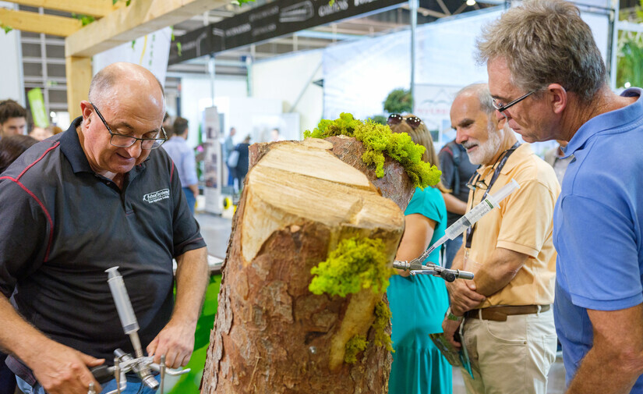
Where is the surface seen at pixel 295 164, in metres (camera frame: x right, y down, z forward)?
(-0.06, -0.07, 1.10)

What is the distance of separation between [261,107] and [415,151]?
1112 cm

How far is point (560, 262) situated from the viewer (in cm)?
124

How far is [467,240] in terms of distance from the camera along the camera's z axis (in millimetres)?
2121

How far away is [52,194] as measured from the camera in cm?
153

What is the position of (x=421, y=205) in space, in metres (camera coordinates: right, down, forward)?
(0.44, 0.04, 2.16)

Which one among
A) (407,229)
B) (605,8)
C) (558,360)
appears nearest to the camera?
(407,229)

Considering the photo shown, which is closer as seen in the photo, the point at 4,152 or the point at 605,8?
the point at 4,152

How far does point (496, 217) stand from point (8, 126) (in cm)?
428

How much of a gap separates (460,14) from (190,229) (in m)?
4.38

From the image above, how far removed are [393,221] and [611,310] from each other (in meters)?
0.54

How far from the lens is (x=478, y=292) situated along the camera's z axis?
1.93m

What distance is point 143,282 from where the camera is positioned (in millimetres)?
1728

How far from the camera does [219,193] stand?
9.50 meters

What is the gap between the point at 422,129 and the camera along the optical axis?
2477 mm

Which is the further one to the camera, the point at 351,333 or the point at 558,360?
the point at 558,360

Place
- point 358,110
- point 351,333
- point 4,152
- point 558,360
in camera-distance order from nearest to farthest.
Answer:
point 351,333 → point 4,152 → point 558,360 → point 358,110

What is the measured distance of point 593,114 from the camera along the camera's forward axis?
48.1 inches

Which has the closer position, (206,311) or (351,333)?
(351,333)

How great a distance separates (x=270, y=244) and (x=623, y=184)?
76 centimetres

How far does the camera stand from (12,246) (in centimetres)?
144

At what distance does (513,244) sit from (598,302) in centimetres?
78

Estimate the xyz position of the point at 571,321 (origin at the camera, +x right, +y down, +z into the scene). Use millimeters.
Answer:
(654, 326, 1280)
